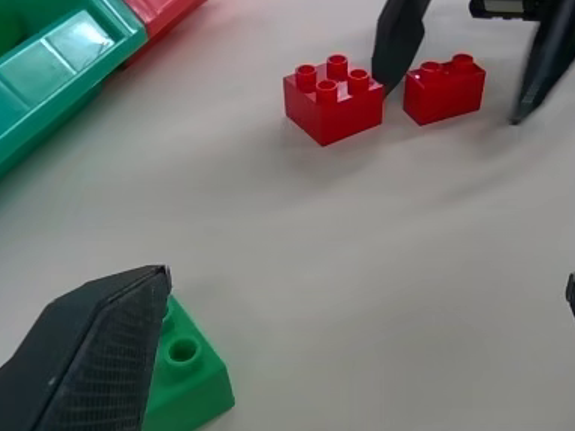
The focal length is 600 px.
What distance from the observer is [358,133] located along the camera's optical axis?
26.6cm

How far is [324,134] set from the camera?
25.7 cm

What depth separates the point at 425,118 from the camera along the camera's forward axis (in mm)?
263

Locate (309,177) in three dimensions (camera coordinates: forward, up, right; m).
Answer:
(0.245, 0.016, 0.009)

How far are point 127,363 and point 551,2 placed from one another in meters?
0.244

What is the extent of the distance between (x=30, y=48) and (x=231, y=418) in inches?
6.62

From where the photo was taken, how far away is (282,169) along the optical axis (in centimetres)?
25.0

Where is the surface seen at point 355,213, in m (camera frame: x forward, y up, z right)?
(0.226, 0.001, 0.026)

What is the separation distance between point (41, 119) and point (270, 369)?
0.437 ft

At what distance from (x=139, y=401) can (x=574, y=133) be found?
0.231 m

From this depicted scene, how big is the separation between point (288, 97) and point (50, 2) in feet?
0.385

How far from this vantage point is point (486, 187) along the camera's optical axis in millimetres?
231

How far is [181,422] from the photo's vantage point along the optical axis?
0.155 meters

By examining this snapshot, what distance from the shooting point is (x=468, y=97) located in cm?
26.3

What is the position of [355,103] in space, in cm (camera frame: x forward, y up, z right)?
(25.4, 4.7, 2.9)

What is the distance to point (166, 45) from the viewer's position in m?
0.342

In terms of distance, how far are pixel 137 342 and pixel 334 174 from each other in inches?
6.56

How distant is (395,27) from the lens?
281mm
